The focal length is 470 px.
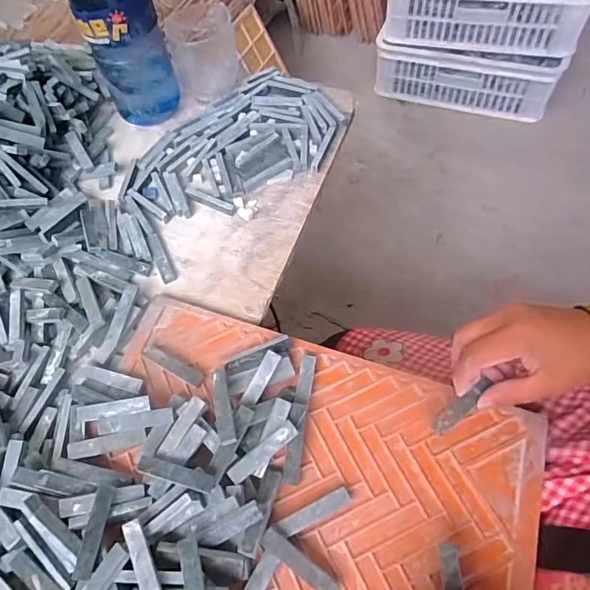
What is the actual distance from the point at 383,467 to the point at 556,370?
145 mm

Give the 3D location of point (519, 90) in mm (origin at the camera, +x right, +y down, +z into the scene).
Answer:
(479, -444, 1080)

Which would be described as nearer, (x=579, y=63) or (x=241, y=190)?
(x=241, y=190)

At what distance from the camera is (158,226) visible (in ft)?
1.645

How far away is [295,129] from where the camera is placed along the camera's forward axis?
54.3 centimetres

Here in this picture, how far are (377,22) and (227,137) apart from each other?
976 mm

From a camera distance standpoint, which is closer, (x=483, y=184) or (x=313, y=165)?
(x=313, y=165)

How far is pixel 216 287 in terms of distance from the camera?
0.466 metres

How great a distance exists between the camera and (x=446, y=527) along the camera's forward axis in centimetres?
37.3

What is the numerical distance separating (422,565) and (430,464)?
72mm

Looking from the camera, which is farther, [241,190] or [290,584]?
[241,190]

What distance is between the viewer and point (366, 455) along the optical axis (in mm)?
396

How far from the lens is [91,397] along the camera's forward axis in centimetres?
39.4

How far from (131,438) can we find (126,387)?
44 millimetres

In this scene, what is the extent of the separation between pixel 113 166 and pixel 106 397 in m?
0.270

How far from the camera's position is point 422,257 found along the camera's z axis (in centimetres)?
95.9

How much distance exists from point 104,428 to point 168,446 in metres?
0.057

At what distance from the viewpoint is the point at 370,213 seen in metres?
1.032

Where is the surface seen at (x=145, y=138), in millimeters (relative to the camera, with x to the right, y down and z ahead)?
(-184, -191, 559)

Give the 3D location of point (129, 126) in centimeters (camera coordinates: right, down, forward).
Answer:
(-20.8, -21.0, 57.0)

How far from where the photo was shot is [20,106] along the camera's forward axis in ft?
1.628

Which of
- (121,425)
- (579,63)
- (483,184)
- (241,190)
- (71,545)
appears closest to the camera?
(71,545)

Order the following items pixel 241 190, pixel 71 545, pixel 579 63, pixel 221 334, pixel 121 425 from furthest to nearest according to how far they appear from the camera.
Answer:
pixel 579 63, pixel 241 190, pixel 221 334, pixel 121 425, pixel 71 545
